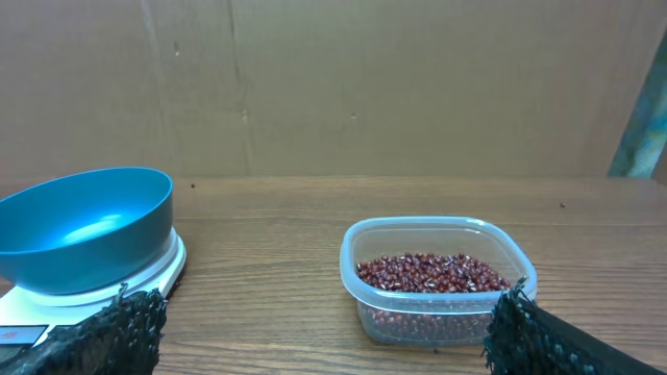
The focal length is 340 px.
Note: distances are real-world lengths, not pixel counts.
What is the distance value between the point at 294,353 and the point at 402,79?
0.441 m

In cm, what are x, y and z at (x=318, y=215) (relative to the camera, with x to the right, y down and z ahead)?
(-1.8, 4.3, 50.2)

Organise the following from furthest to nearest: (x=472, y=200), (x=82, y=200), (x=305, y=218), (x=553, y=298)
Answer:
1. (x=472, y=200)
2. (x=305, y=218)
3. (x=82, y=200)
4. (x=553, y=298)

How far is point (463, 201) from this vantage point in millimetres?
534

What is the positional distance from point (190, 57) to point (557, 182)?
25.97 inches

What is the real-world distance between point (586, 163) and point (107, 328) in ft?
2.425

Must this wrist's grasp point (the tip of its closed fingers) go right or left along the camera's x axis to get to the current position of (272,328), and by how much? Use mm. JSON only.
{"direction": "left", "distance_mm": 54}

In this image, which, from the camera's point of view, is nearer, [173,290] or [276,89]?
[173,290]

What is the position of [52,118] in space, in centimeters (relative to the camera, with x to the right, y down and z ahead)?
(-50.4, -12.3, 60.8)

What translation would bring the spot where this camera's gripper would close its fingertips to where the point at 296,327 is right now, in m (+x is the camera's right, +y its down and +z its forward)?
(-0.032, 0.099, 0.223)

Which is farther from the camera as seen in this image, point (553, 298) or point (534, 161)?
point (534, 161)

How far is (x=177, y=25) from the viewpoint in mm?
533

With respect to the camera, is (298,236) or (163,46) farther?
(163,46)

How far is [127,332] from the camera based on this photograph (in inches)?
3.05

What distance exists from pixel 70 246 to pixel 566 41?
682 mm

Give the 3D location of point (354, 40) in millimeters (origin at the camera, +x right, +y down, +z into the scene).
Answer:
(38, -230, 533)

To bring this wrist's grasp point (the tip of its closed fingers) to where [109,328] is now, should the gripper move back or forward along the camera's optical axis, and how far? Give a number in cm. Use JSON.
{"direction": "back", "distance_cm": 2.3}

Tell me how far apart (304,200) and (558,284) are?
34.9cm

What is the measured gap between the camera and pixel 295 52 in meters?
0.545

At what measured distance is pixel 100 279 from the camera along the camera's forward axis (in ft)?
0.988

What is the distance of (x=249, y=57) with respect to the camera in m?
0.550

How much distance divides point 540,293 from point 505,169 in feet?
1.048

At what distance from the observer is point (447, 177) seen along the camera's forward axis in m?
0.613

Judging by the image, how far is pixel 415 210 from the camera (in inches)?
20.05

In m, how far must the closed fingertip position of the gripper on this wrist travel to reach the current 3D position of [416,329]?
0.204

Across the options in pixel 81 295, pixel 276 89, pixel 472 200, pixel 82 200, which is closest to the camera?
pixel 81 295

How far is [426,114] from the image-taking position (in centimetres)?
57.8
